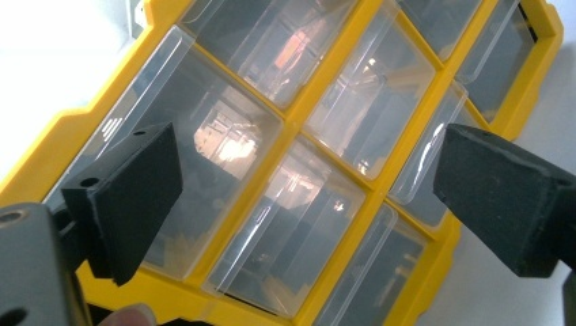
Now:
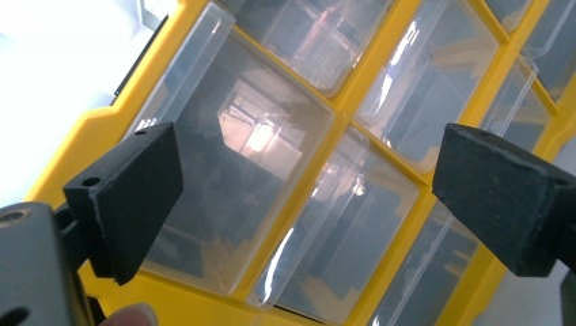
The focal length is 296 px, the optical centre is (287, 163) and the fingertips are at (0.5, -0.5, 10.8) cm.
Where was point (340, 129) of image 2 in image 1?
[290, 137]
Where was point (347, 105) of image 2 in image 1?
[297, 116]
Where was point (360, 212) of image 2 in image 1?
[313, 213]
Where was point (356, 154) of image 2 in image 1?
[308, 160]
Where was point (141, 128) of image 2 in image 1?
[109, 126]
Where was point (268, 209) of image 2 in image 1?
[223, 205]
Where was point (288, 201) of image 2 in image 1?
[241, 198]
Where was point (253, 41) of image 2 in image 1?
[216, 61]
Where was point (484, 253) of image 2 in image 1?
[428, 256]
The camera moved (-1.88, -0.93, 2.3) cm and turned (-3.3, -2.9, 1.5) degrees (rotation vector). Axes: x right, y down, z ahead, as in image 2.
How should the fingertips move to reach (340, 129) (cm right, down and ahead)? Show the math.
Match in image 1: (290, 137)
Lens distortion: small
With the camera's turn undone = (290, 137) rotated by (3.3, 2.9, -1.5) degrees = (304, 119)
Shift in x = 304 − 340 = -36 px
Pixels from centre = 304 − 287 = 17 px
Depth = (focal length × move right − pixels from centre × move ahead) ÷ shift = (296 × (-1.88) − 17 × 2.3) ÷ (-36) = (-556.48 − 39.1) ÷ (-36) = -595.58 ÷ (-36) = 16.5 cm
Right of the camera = (x − centre x) × depth ÷ focal length = (340 − 287) × 16.5 ÷ 296 = 3.0 cm
Down from the camera = (y − centre y) × depth ÷ focal length = (129 − 163) × 16.5 ÷ 296 = -1.9 cm
Offset = (right, down, depth) − fingertips = (3.0, -1.9, 16.5) − (0.5, -0.5, 10.8) = (2.5, -1.4, 5.7) cm
Between the fingers? no
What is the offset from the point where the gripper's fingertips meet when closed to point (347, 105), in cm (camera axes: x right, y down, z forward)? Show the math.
Match in image 1: (297, 116)
Lens distortion: small
With the camera's turn undone = (297, 116) rotated by (3.3, 2.9, -1.5) degrees = (311, 98)
Shift in x = 311 − 347 = -36 px
Pixels from centre = 311 − 287 = 24 px
Depth = (focal length × move right − pixels from centre × move ahead) ÷ shift = (296 × (-1.88) − 24 × 2.3) ÷ (-36) = (-556.48 − 55.2) ÷ (-36) = -611.68 ÷ (-36) = 17.0 cm
Right of the camera = (x − centre x) × depth ÷ focal length = (347 − 287) × 17.0 ÷ 296 = 3.4 cm
Down from the camera = (y − centre y) × depth ÷ focal length = (105 − 163) × 17.0 ÷ 296 = -3.3 cm
Offset = (right, down, depth) − fingertips = (3.4, -3.3, 17.0) − (0.5, -0.5, 10.8) = (2.9, -2.8, 6.2) cm
Between the fingers? no
